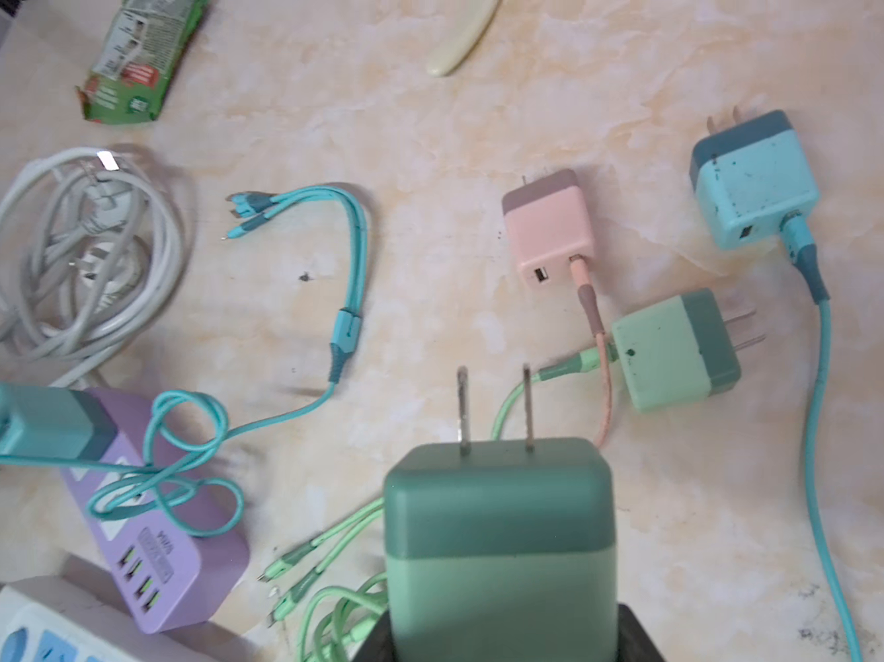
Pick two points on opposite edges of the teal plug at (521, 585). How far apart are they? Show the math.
True size: about 3.9 cm
Endpoints: (388, 588), (615, 584)
Apparent size = sqrt((615 - 388)^2 + (588 - 584)^2) = 227 px
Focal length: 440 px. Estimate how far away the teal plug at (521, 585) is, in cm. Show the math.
Distance from the camera = focal length * true size / apparent size = 440 * 3.9 / 227 = 7.6 cm
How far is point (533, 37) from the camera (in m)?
0.284
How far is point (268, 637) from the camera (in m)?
0.244
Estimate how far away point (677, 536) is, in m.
0.196
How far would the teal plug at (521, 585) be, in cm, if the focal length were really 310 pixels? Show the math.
Distance from the camera = focal length * true size / apparent size = 310 * 3.9 / 227 = 5.3 cm
